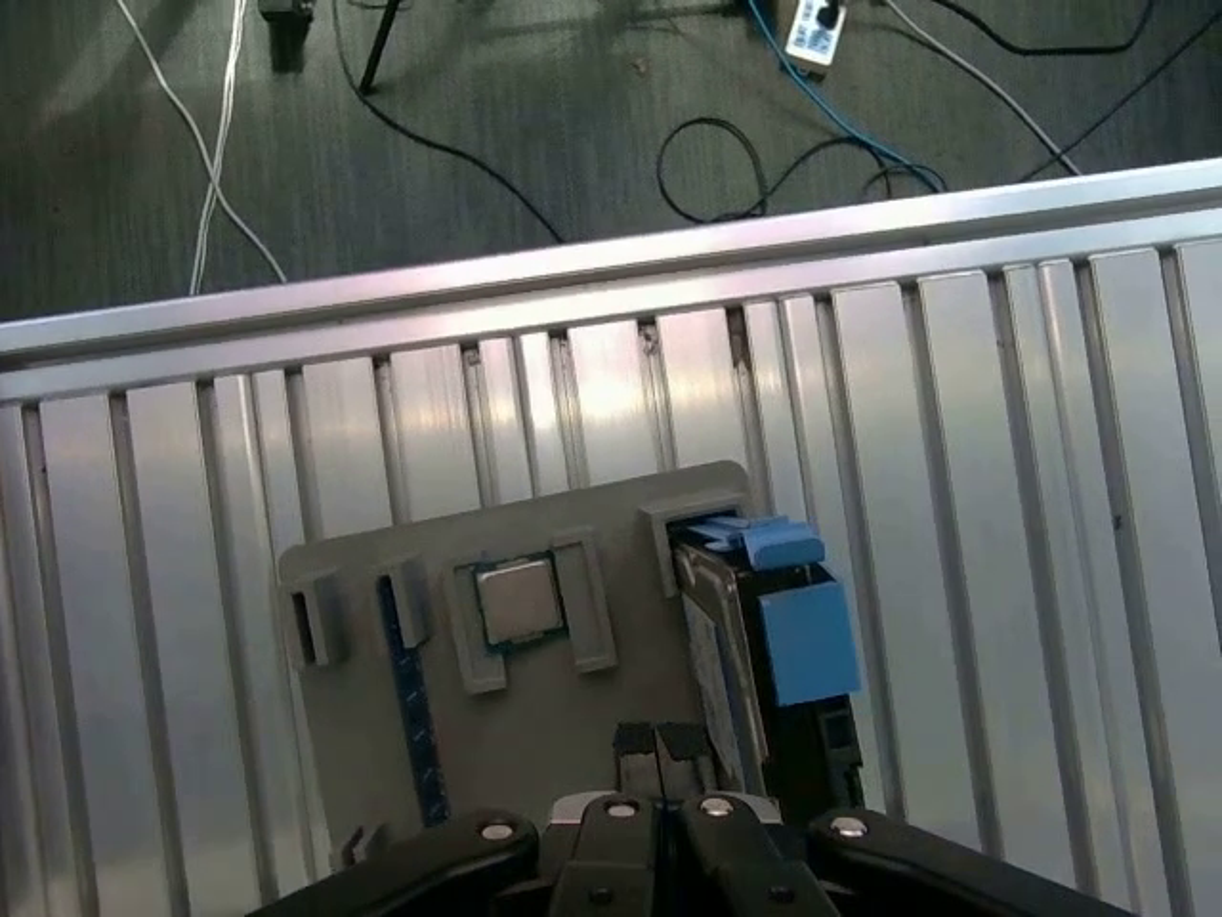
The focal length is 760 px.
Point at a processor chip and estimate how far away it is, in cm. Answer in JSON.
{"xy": [512, 602], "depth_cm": 31.5}
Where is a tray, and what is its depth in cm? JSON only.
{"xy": [384, 556], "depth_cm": 32.5}
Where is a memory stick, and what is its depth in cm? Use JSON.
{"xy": [407, 669], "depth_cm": 31.0}
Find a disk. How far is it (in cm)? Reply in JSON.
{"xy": [774, 640], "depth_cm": 17.5}
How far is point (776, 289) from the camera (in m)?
0.34
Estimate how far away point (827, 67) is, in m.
1.19
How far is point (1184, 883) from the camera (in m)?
0.33
